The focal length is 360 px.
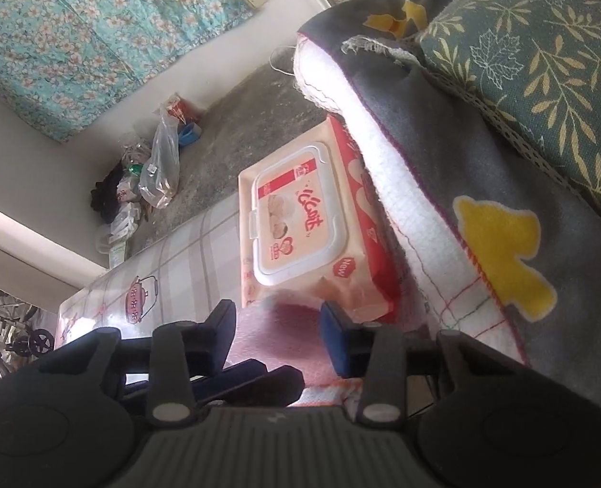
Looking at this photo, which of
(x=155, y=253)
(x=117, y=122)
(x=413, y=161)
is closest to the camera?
(x=413, y=161)

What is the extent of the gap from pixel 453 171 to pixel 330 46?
143 millimetres

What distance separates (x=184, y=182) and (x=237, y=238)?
52.77 inches

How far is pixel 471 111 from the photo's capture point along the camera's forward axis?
161 millimetres

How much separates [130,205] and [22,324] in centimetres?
127.0

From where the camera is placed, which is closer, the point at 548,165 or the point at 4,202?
the point at 548,165

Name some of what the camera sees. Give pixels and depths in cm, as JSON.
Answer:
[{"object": "pink cloth", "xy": [286, 330], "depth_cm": 13.5}, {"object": "wipes pack", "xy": [300, 229], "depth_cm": 23.1}]

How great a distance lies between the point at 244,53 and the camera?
59.26 inches

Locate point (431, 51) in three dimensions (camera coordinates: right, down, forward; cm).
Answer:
(8.0, -11.4, 18.1)

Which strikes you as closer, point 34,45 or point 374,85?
point 374,85

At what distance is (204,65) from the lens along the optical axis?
1563mm

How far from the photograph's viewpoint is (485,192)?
0.14 meters

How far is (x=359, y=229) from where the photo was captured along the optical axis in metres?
0.21

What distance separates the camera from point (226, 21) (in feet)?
4.15

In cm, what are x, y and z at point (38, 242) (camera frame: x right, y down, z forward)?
(-135.8, 0.5, 148.9)

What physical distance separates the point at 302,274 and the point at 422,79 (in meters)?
0.13

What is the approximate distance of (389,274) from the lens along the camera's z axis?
0.667 ft

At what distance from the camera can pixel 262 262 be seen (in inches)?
9.25
